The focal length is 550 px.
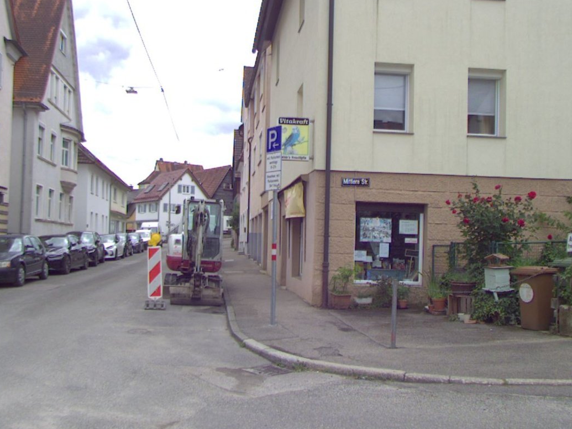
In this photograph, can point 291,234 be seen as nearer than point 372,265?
No

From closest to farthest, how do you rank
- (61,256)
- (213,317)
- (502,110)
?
(213,317) < (502,110) < (61,256)

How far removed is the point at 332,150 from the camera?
38.7 ft

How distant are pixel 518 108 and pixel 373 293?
5.34 metres

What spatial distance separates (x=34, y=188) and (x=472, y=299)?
2406 centimetres

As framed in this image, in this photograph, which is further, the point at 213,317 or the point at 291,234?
the point at 291,234

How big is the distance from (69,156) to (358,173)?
26.0 metres

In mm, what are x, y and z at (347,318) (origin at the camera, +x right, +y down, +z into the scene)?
(1098, 1777, 9818)

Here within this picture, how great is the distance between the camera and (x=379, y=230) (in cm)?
1216

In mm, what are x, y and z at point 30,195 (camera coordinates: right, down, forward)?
(-12823, -919, 26903)

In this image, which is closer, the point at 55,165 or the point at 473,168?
the point at 473,168

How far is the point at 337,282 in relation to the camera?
11630mm

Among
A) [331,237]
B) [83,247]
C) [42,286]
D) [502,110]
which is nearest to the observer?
[331,237]

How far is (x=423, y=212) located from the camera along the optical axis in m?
12.3

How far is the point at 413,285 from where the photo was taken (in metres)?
11.9

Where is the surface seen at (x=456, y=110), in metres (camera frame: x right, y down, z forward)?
(3.71, -2.17, 12.22)

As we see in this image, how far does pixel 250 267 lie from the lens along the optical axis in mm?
24166

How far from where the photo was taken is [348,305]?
11.3 m

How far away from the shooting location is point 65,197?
33.3 meters

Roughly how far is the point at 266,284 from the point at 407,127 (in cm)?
643

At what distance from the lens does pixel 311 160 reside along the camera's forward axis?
40.4 ft

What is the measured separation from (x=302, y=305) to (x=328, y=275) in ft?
2.66

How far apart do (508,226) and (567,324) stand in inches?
102
